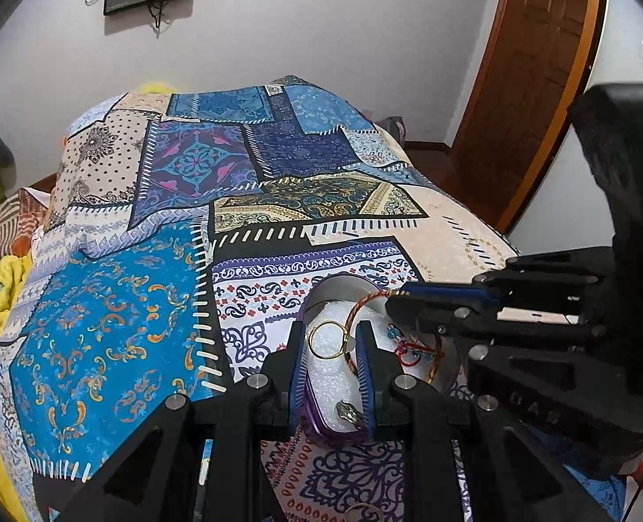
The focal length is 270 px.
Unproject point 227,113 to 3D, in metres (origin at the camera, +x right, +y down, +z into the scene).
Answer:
(-0.222, -0.343, 0.539)

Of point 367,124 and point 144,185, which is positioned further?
point 367,124

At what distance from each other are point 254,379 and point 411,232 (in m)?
0.234

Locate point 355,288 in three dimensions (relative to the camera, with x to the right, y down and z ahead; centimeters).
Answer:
(2.1, 1.7, 17.0)

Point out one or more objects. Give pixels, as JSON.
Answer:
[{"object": "gold ring", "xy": [326, 342]}]

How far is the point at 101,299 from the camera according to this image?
16.2cm

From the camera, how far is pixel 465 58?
133.2cm

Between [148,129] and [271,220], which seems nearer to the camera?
[271,220]

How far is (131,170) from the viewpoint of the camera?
350mm

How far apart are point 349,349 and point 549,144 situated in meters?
1.158

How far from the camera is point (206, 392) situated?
131 mm

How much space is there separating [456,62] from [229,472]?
216.6 cm

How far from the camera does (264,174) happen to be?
38.8cm

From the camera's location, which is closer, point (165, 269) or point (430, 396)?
point (430, 396)

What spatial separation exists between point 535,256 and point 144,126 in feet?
1.926

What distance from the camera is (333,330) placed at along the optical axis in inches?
6.04

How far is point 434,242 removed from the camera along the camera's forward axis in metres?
0.268

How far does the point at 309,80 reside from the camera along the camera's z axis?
120.1 cm
